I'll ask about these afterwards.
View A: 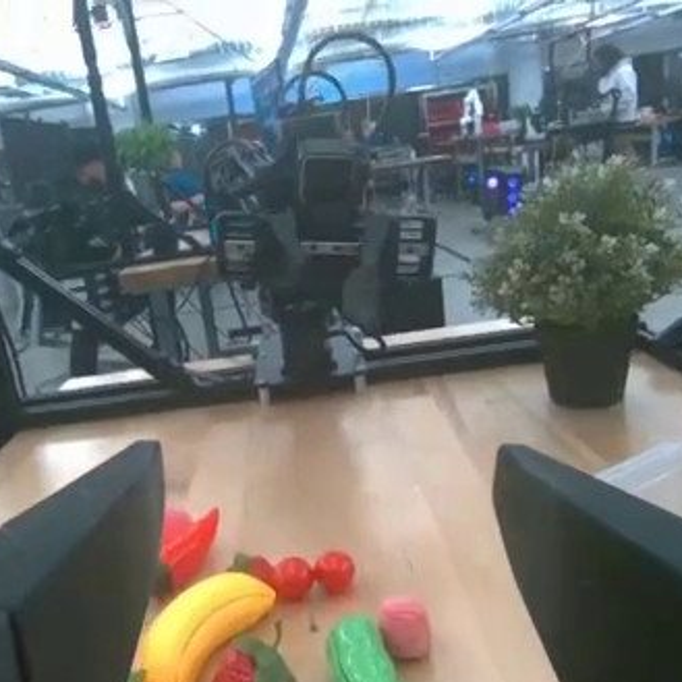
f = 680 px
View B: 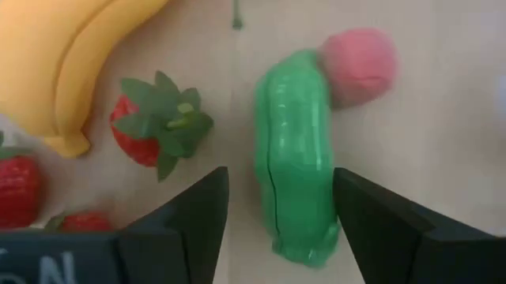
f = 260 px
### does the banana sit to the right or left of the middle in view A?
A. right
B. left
B

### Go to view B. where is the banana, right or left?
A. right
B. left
B

